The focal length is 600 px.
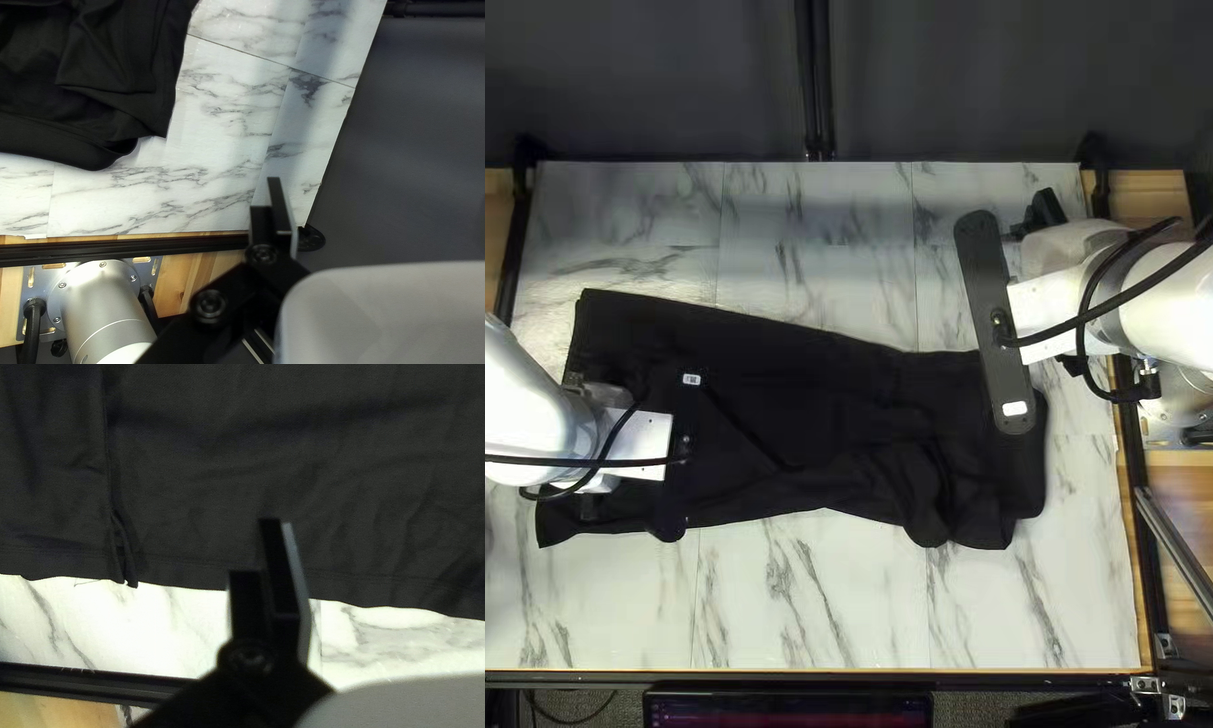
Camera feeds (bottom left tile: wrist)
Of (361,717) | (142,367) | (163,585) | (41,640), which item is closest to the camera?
(361,717)

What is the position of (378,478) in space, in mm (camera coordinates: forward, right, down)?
(342, 75, -38)

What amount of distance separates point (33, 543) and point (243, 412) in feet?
0.564

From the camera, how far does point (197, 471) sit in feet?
1.179

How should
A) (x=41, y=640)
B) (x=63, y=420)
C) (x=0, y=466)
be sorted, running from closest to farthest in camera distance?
(x=63, y=420)
(x=0, y=466)
(x=41, y=640)

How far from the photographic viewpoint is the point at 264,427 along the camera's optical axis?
337 mm

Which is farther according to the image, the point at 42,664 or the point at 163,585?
the point at 42,664

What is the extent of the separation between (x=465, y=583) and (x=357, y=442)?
109mm

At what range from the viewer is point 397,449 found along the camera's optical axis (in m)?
0.332

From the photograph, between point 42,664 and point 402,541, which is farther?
point 42,664

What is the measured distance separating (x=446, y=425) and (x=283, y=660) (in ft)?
0.816

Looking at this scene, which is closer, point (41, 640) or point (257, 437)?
point (257, 437)

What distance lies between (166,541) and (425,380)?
0.181 m

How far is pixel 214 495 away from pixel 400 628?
15.0cm

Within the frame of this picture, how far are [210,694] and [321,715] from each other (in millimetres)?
29

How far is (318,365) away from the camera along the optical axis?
315 mm

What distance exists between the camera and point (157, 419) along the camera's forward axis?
343mm

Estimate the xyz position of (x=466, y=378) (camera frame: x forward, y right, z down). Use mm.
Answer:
(306, 109, -82)

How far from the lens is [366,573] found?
0.377m

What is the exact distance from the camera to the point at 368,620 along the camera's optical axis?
1.320 ft

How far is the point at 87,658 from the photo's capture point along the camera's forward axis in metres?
0.476

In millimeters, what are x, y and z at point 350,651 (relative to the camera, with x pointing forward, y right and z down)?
(420, 73, 72)

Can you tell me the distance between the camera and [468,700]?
0.080 m
